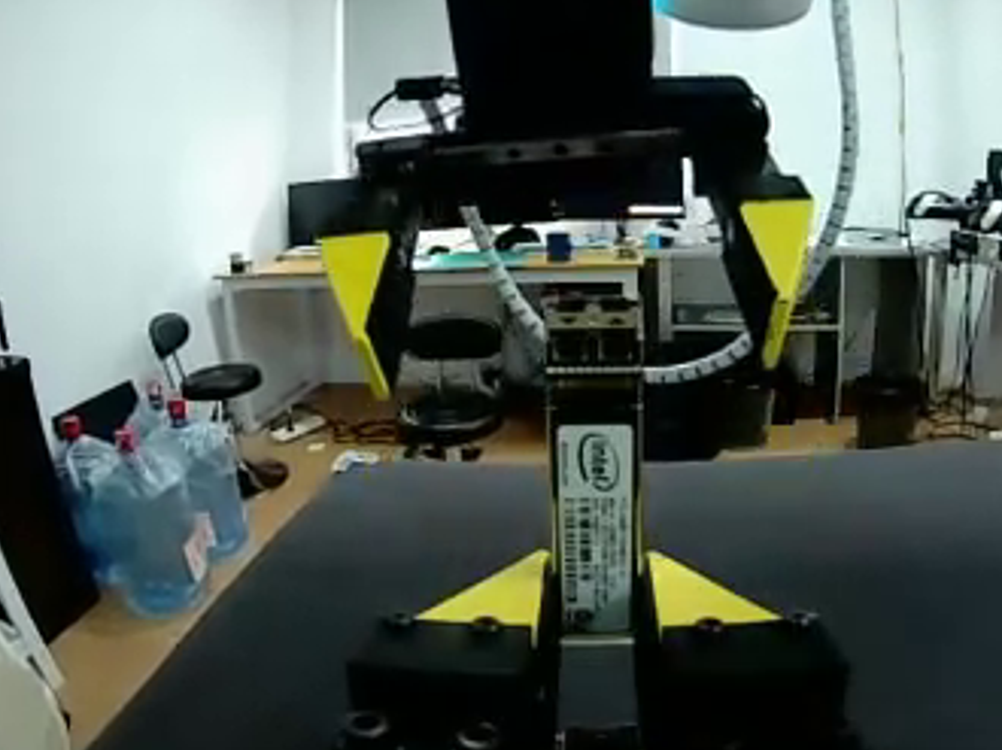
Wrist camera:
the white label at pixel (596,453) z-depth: 12 cm.
